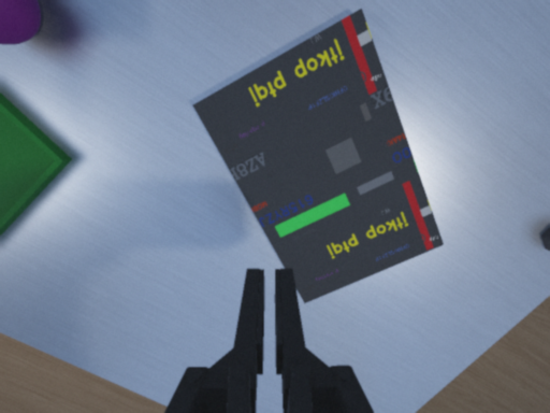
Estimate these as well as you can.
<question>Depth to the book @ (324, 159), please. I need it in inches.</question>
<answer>I'd say 7.9 in.</answer>
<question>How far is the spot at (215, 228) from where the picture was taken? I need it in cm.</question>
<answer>Somewhere near 23.5 cm.</answer>
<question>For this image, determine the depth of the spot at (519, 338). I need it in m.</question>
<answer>Around 1.054 m.</answer>
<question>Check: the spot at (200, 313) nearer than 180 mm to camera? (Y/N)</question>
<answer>N.</answer>
